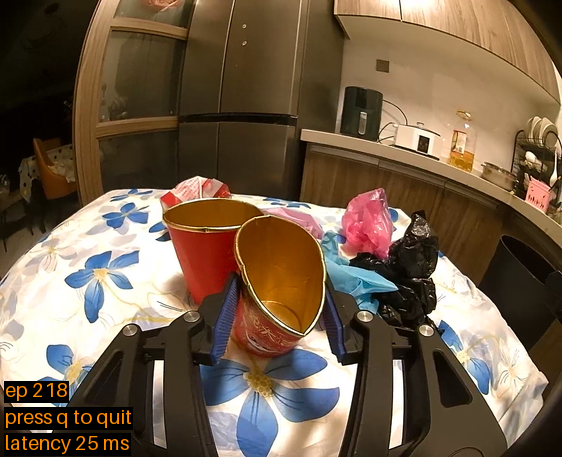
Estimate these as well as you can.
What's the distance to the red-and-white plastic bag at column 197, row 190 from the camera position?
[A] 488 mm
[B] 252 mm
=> B
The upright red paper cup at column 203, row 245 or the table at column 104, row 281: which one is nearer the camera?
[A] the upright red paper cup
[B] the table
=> A
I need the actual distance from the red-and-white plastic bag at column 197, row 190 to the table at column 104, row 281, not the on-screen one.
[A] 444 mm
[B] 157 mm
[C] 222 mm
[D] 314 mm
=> B
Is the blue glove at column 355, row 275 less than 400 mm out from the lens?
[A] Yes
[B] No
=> A
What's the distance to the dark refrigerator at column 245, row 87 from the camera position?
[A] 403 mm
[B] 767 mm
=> B
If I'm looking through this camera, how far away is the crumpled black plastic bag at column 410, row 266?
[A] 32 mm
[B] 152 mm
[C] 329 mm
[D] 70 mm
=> B
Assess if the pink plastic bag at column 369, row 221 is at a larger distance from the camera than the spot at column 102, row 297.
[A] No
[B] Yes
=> B
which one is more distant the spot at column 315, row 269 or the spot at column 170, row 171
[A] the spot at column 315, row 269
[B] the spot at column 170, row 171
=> B
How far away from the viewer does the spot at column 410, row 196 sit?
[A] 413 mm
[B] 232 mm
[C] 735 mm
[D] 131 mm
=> C
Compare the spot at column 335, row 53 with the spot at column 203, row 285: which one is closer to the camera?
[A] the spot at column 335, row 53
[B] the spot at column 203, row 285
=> B
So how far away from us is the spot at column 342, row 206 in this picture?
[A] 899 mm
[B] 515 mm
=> A
